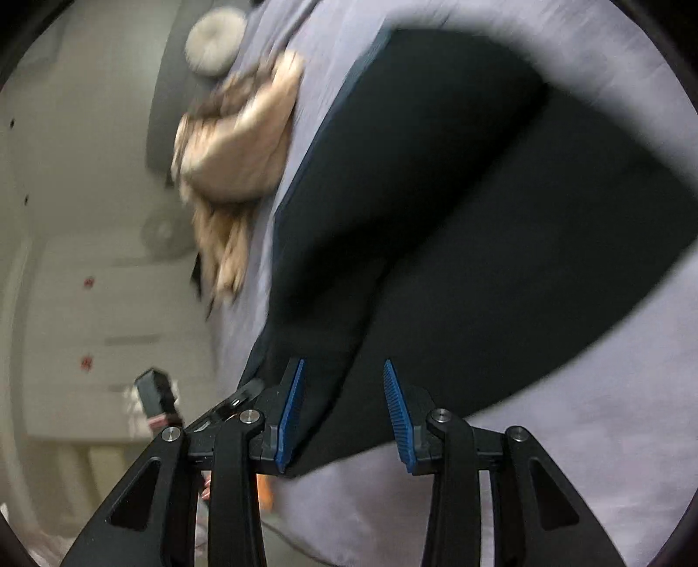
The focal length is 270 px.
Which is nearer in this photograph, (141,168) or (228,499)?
(228,499)

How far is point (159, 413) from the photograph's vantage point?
264 millimetres

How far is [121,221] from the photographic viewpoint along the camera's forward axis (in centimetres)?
174.9

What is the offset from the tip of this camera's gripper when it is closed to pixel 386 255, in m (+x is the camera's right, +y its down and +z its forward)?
(0.024, -0.062, 0.029)

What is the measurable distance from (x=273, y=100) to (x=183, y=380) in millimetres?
2108

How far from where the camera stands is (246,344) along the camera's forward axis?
58.5cm

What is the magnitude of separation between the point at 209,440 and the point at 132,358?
2253 millimetres

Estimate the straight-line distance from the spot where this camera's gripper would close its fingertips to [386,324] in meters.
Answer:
0.06

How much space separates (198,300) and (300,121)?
218.8 centimetres

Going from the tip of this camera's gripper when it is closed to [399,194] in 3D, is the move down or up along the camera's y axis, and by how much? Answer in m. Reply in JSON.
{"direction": "up", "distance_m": 0.088}

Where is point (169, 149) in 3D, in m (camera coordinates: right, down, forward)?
(-1.185, -1.009, 1.335)

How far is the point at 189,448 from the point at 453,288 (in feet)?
0.43

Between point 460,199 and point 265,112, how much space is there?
0.988 ft

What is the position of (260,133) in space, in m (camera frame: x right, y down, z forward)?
(-0.113, -0.222, 0.302)

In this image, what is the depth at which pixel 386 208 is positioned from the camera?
133mm

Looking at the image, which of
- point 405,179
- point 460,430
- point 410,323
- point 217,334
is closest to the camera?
point 460,430

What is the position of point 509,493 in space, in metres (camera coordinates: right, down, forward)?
(0.042, 0.050, 0.045)

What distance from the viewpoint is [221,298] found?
0.84 m

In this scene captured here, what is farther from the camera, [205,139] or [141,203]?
[141,203]

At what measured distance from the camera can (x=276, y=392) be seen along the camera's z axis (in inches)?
3.72

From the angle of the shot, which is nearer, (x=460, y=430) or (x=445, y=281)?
(x=460, y=430)

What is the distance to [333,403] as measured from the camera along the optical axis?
0.24m

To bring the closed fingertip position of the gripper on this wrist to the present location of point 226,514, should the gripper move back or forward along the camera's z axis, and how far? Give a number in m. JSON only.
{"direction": "back", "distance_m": 0.089}

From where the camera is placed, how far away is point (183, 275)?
2.12m

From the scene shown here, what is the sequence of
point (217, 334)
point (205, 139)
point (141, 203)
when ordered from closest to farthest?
point (205, 139)
point (217, 334)
point (141, 203)

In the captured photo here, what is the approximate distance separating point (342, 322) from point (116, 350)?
225.4 cm

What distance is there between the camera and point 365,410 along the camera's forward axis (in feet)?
0.67
